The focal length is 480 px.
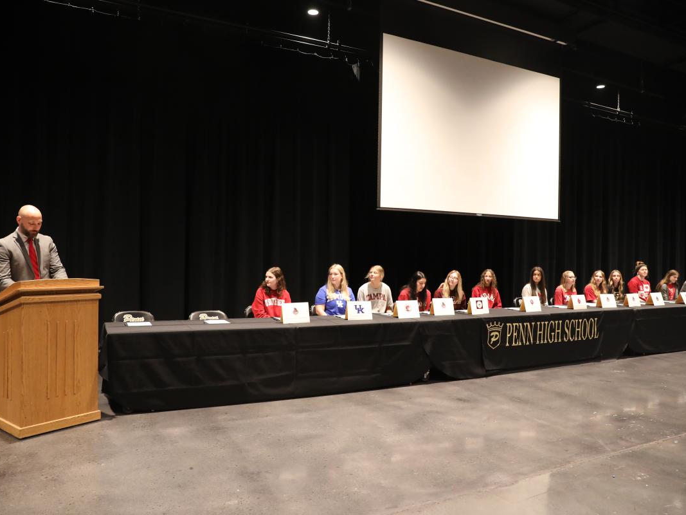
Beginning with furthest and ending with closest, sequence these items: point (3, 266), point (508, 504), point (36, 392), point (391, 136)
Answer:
point (391, 136) > point (3, 266) > point (36, 392) > point (508, 504)

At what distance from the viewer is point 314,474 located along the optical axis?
83.7 inches

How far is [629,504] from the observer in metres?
1.90

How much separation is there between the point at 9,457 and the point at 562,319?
417 cm

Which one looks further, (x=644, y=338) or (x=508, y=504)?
(x=644, y=338)

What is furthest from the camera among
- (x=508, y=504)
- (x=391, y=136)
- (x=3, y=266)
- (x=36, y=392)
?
(x=391, y=136)

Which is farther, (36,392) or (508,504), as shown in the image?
(36,392)

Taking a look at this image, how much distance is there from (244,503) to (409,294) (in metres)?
3.05

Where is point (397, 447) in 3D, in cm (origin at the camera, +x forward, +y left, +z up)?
(246, -28, -96)

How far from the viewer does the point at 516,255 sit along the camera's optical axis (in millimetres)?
7364

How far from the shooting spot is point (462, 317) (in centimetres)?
397

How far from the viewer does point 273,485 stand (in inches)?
79.5

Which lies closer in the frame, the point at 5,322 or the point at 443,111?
the point at 5,322

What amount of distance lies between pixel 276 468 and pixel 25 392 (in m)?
1.37

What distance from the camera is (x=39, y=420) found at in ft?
8.37

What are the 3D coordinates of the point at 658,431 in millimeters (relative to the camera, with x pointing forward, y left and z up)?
(2790, -1826, -1008)

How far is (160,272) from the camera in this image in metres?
5.03

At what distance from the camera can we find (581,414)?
121 inches

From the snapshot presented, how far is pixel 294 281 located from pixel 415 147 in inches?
80.6

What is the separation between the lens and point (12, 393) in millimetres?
2547

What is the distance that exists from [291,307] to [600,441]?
2019mm

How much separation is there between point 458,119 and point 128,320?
393 cm

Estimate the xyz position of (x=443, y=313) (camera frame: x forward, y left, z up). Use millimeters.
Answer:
(4078, -846, -469)
